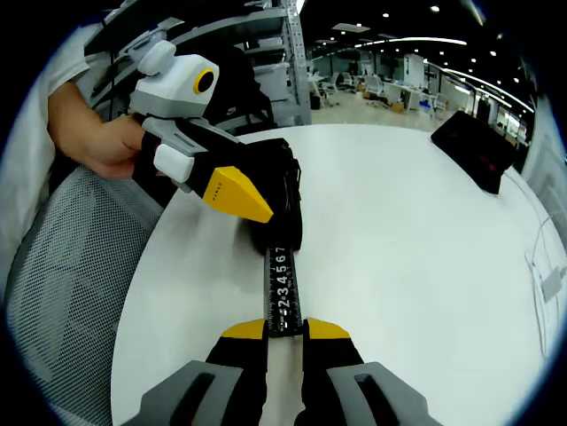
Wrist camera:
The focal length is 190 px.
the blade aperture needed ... 2.3 cm
